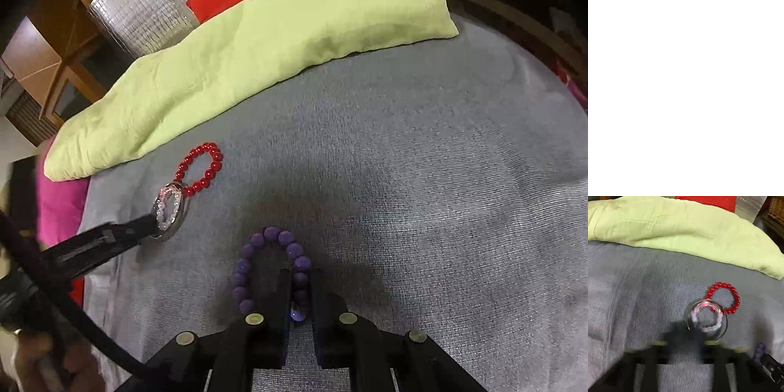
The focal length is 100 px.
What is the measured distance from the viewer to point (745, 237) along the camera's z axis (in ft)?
0.639

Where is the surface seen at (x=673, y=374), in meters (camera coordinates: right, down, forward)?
(-0.015, 0.101, 0.089)

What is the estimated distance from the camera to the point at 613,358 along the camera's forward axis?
8.2 cm

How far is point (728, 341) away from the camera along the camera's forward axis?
12.1 cm

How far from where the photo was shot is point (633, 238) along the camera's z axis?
165 millimetres

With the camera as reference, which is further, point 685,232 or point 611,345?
point 685,232

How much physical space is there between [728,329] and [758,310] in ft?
0.312

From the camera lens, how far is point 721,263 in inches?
8.05

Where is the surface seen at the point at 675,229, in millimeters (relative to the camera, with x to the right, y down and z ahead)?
(-20, -132, 164)

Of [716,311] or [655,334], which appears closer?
[655,334]

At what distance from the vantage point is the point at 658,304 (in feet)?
0.436

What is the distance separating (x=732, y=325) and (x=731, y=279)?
0.319ft

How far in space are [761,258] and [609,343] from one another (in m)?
0.374

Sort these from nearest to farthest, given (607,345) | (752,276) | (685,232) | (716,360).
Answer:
(716,360) < (607,345) < (685,232) < (752,276)

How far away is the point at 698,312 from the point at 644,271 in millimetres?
115

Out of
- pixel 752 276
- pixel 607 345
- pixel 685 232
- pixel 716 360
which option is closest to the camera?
pixel 716 360

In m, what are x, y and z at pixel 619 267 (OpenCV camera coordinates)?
(-0.130, -0.054, 0.152)

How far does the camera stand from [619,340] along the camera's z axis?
0.098m

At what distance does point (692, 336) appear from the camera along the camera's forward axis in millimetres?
119

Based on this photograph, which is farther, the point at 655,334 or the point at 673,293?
the point at 673,293

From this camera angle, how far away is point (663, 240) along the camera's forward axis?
181 mm

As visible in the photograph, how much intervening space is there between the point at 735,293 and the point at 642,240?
22.0cm
